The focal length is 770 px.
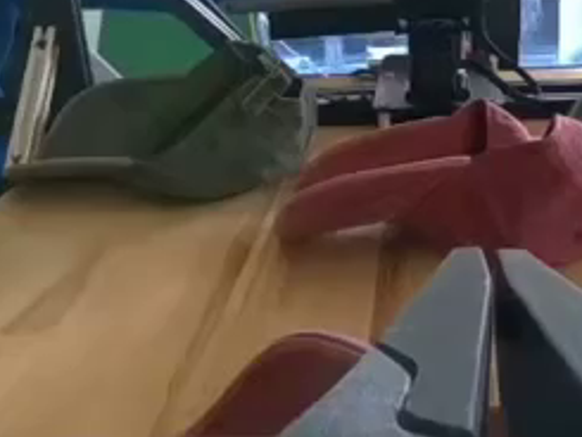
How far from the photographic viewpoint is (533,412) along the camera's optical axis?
0.084 meters

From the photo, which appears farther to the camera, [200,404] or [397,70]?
[397,70]

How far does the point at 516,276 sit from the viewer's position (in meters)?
0.092

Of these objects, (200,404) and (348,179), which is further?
(348,179)

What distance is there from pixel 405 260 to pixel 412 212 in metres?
0.035

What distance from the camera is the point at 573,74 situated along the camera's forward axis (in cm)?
82.0

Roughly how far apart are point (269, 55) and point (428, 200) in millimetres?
241

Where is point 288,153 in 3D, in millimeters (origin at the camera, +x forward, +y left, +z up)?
(641, 0, 54)

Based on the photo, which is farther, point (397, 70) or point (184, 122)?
point (397, 70)

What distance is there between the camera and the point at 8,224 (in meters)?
0.617

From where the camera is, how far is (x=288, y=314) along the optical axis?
0.455 m

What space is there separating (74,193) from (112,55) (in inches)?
10.82

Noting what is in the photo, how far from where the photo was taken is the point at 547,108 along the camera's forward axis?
0.731m

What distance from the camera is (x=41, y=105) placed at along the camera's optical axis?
2.508 feet

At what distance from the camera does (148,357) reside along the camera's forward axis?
1.424 feet

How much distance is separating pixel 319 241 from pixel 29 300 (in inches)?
7.14

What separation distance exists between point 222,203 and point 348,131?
193 mm

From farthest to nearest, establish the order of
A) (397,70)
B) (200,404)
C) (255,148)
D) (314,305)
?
1. (397,70)
2. (255,148)
3. (314,305)
4. (200,404)

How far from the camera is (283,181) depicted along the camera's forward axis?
641 mm

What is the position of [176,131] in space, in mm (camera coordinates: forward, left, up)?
(696, 96, 77)

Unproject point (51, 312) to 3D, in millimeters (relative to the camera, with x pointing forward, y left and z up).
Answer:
(492, 138, -54)

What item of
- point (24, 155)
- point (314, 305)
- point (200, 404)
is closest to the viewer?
point (200, 404)

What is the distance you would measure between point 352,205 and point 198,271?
0.363 feet
